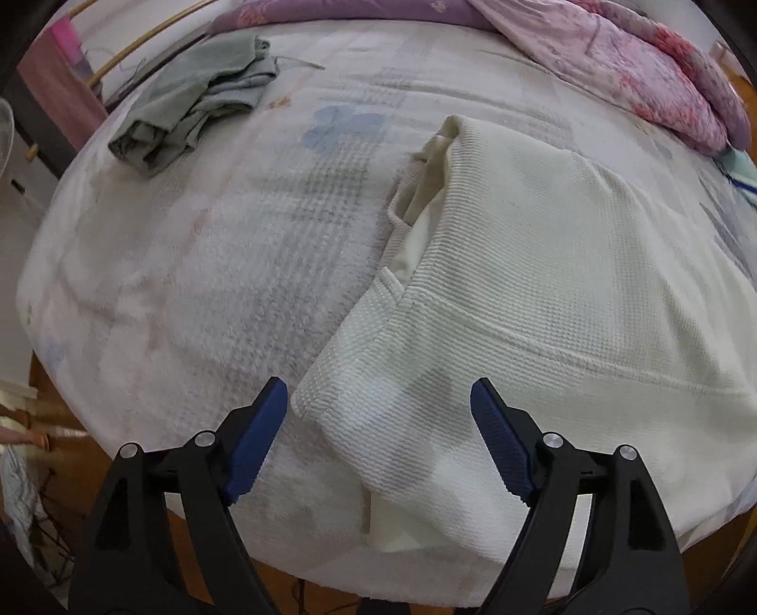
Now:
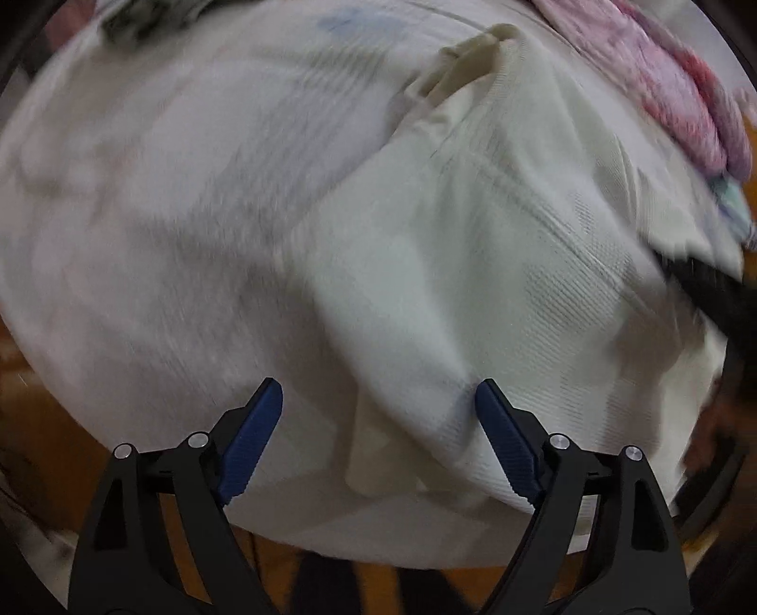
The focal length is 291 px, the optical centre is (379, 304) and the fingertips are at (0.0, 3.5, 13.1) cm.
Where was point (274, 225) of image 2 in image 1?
[297, 362]
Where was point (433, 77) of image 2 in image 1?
[406, 193]
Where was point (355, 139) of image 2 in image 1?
[350, 272]
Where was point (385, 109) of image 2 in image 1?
[373, 231]
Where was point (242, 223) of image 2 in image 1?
[273, 360]
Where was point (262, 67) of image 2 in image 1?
[263, 201]
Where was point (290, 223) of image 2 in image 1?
[308, 360]
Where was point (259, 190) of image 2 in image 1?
[280, 330]
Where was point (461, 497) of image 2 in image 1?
[464, 556]
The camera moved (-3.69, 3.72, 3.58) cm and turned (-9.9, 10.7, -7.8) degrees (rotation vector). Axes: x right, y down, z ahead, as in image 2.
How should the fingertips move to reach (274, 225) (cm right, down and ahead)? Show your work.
Same point in image 1: (297, 362)
Lens distortion: too large to triangulate
Estimated depth ~ 14.2 cm
Right of the camera ~ -5.5 cm
Down from the camera ~ -4.2 cm
Offset = (right, down, depth) - fingertips = (-5.5, -4.2, 14.2) - (0.0, 3.5, 13.1) = (-5.5, -7.7, 1.1) cm
Is that point where the fingertips would close? no
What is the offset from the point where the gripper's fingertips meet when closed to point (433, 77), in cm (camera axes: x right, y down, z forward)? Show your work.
Same point in image 1: (406, 193)
Lens distortion: too large to triangulate
Estimated depth ~ 17.4 cm
Right of the camera ~ 4.2 cm
Down from the camera ~ -17.9 cm
Offset = (right, down, depth) - fingertips = (4.2, -17.9, 17.4) - (0.0, 3.5, 13.1) = (4.2, -21.4, 4.3) cm
Is that point where the fingertips would close? no
